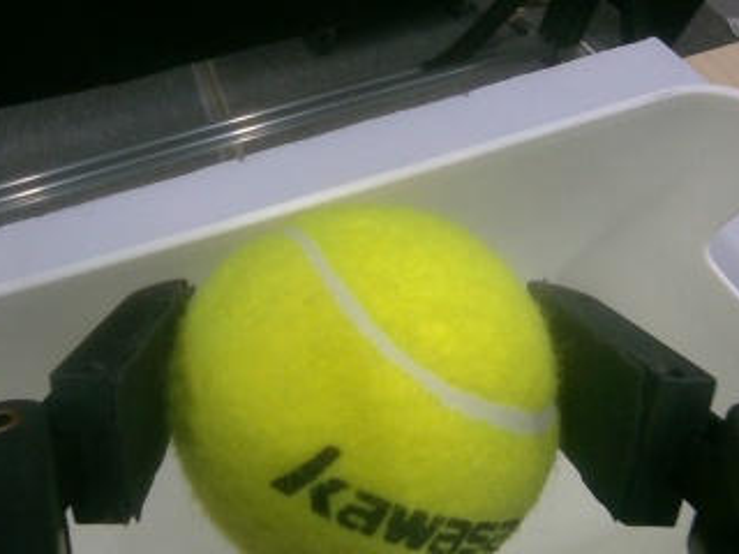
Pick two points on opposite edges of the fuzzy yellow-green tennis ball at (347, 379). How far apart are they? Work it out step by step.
Physical span ~ 5.8 cm
Edge pixels: (176, 379), (555, 379)
Apparent span = 555 - 176 = 379 px
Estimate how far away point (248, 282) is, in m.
0.078
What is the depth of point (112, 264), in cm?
10.9
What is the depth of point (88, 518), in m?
0.068
